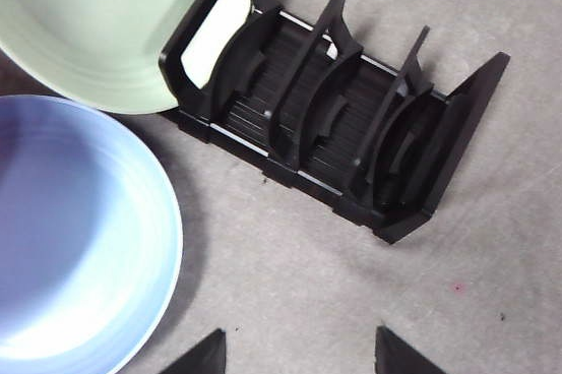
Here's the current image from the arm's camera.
- Measure the gap from the fingertips to the green plate @ column 91, row 44.
- 24.9 centimetres, roughly.
- Does the extended centerline of the gripper come within 2 centimetres of the black rack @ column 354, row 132?
- Nope.
- Check whether the blue plate @ column 73, row 274 lies right of the TCP.
- Nope.
